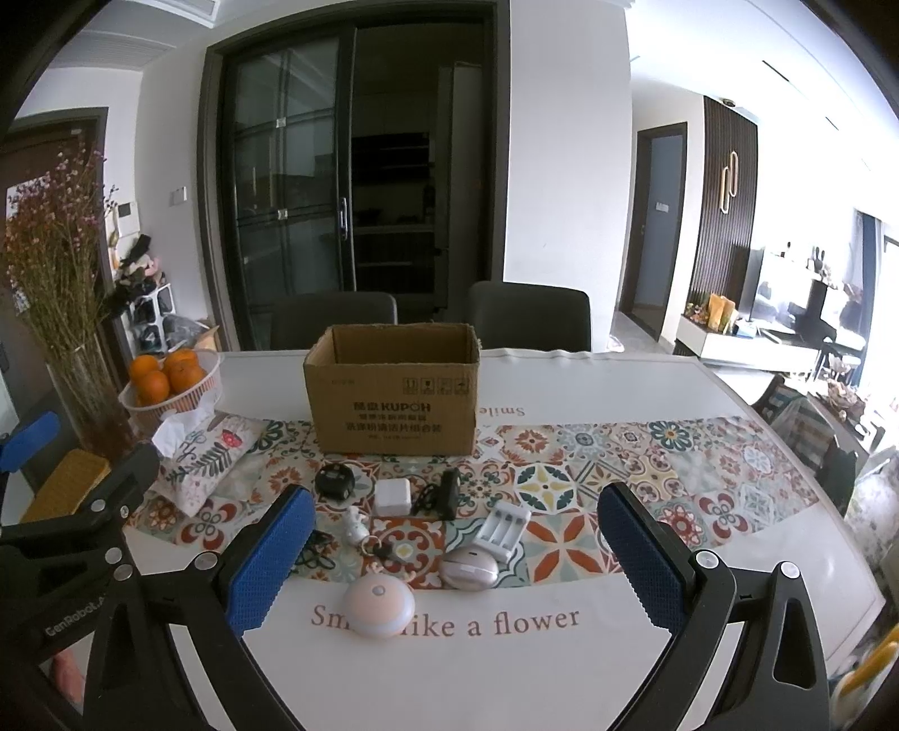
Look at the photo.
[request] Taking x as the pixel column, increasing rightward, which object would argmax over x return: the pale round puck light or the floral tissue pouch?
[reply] the pale round puck light
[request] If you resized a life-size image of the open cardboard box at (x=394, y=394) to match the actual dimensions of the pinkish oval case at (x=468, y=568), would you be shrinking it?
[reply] yes
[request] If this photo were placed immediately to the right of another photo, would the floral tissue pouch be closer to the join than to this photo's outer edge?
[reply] yes
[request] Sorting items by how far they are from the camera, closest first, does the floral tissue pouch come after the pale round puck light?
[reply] yes
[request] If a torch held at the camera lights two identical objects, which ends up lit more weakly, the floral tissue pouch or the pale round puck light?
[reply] the floral tissue pouch
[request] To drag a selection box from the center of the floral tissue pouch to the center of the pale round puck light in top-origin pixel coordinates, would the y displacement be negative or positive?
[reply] positive
